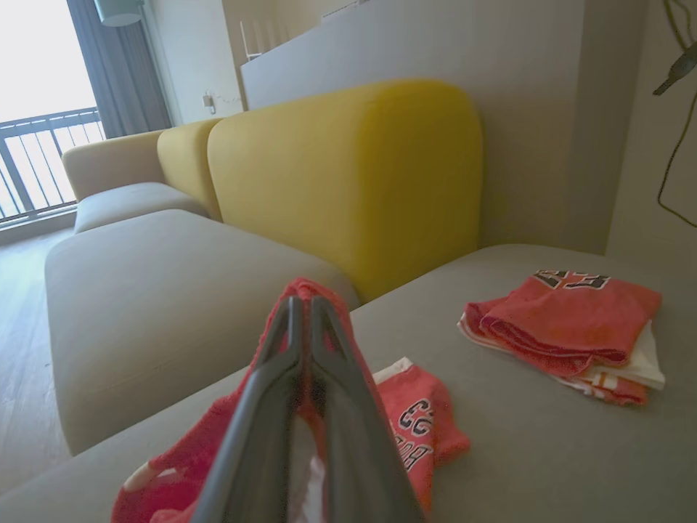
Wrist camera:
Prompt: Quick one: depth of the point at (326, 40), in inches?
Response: 40.4 in

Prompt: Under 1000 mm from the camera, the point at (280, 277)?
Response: yep

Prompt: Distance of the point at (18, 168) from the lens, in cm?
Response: 234.8 cm

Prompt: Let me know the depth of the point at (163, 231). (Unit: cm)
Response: 105.7 cm

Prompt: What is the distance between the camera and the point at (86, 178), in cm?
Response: 200.7 cm

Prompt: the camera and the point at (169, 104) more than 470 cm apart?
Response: nope

